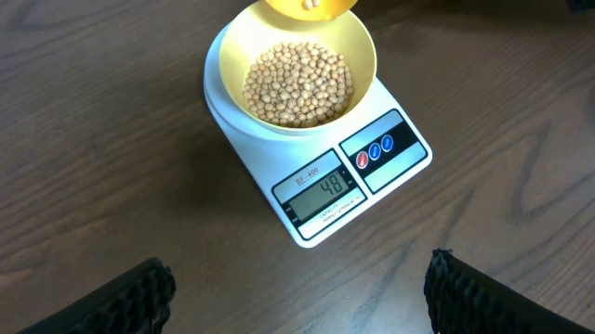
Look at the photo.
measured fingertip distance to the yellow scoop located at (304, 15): 19.5 cm.
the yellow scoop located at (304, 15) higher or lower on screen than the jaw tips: Higher.
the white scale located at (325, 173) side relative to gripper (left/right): Right.
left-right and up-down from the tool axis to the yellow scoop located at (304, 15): Right: 0.4 cm and up: 7.6 cm.
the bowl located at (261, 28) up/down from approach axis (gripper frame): Up: 6.6 cm.
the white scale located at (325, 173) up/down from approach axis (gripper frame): Down: 5.1 cm.
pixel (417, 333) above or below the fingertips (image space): Below.
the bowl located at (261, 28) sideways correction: Left: 3.2 cm.
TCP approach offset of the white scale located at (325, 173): 16.9 cm.
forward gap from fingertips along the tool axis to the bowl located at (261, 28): 21.3 cm.
